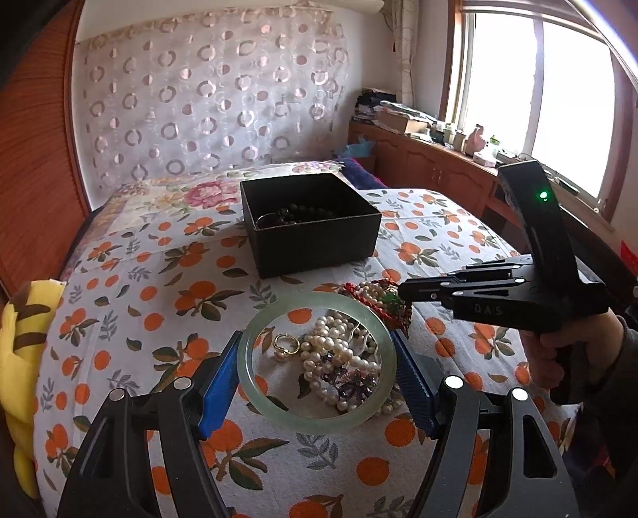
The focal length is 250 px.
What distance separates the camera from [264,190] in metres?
0.30

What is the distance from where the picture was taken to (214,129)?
5.258 ft

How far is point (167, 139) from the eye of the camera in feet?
4.81

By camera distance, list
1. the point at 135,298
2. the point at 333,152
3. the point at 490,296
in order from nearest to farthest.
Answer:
the point at 490,296, the point at 135,298, the point at 333,152

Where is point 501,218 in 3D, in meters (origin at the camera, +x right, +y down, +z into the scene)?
(1.169, -0.335, 1.227)

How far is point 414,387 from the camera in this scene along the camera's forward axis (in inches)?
3.12

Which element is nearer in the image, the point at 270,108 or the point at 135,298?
the point at 135,298

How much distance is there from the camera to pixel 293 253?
22.5cm

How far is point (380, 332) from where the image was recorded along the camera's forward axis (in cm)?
10.9

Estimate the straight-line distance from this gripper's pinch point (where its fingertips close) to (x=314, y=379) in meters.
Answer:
0.05

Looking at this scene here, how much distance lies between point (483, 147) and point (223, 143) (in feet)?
6.38

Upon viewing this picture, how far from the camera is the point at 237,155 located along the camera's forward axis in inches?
72.17

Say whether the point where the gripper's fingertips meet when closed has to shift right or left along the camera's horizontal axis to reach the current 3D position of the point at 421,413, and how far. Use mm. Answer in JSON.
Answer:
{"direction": "right", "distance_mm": 36}

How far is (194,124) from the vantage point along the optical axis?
1.49 metres

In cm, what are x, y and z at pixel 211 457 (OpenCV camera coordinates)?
(-6.8, 11.7, 11.0)

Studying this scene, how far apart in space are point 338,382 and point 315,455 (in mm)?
52

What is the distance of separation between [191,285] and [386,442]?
0.22 meters

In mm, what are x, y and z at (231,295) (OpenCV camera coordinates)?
(-81, 23, 216)

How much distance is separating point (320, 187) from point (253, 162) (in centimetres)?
189.6

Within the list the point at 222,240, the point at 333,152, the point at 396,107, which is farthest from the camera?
the point at 333,152

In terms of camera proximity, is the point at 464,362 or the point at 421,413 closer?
the point at 421,413

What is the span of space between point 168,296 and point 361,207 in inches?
8.80

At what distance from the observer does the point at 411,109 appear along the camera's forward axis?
146.9 centimetres

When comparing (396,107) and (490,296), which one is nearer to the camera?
(490,296)

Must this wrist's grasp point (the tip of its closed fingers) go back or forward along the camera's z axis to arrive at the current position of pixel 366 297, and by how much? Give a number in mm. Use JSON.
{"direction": "forward", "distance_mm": 81}

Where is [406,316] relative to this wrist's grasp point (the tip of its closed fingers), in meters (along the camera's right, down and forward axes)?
(0.076, 0.004, 0.069)

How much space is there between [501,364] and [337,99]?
2299 mm
